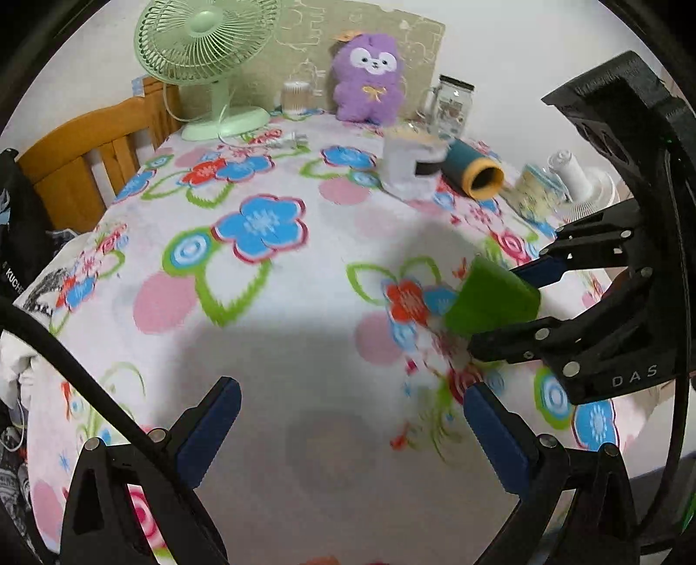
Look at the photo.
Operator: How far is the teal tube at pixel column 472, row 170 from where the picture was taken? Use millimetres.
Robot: 265 mm
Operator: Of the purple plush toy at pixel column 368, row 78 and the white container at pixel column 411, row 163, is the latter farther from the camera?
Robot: no
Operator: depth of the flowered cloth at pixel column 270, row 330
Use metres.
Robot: 0.160 m
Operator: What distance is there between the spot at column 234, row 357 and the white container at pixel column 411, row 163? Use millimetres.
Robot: 224 mm
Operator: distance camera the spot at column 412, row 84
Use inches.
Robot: 17.7 in
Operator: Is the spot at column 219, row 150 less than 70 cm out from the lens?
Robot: yes
